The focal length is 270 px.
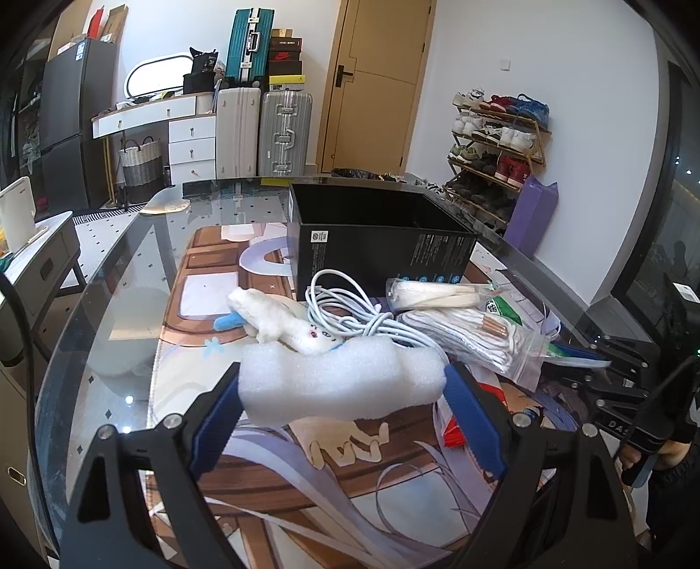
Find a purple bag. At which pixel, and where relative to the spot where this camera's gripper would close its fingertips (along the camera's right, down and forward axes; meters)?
(532, 210), offset (0.978, -0.463, 1.016)

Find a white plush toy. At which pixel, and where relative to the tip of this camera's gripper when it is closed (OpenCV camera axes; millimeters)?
(285, 324), offset (-41, -13, 37)

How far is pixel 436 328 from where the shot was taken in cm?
17.6

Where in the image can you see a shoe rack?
[495,149]

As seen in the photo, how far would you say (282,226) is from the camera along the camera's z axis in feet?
1.165

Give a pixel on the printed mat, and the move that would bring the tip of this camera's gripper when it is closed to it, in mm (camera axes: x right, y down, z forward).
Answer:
(263,464), offset (-47, 62, -9)

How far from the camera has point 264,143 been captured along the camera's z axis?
5.163 feet

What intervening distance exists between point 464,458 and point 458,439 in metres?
0.016

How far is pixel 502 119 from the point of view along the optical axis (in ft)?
3.970

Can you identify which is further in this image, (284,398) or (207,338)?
(207,338)

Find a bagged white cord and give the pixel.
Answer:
(477,337)

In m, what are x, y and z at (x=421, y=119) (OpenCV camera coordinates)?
(0.709, -1.672, 2.174)

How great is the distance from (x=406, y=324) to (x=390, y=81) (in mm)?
2633

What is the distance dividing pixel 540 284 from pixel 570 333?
0.119m

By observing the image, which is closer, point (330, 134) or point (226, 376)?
point (226, 376)

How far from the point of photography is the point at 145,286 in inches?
8.64

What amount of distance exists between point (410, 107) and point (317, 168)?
111.2 centimetres

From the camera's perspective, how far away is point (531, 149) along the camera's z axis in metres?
1.100

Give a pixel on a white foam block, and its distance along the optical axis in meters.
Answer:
[341, 381], 0.099 meters

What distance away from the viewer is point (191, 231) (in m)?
0.320

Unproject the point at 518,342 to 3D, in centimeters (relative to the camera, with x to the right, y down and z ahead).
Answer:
(11.8, 3.6, 15.8)

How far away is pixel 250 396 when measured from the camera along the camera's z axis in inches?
3.55

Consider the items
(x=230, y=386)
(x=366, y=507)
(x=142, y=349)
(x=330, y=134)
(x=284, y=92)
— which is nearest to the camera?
(x=230, y=386)
